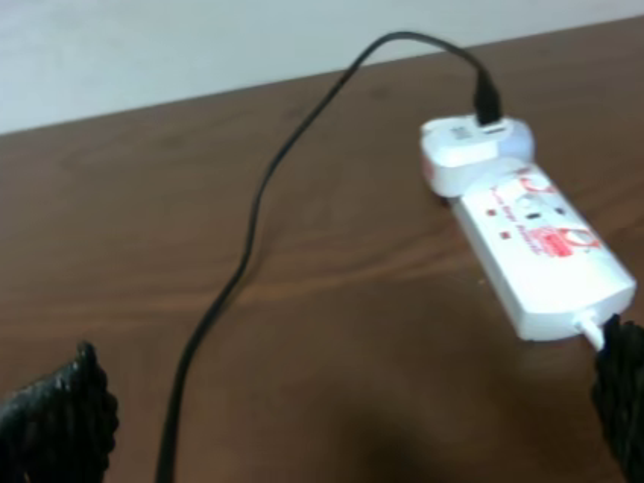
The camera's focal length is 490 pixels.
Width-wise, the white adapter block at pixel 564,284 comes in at 66 mm.
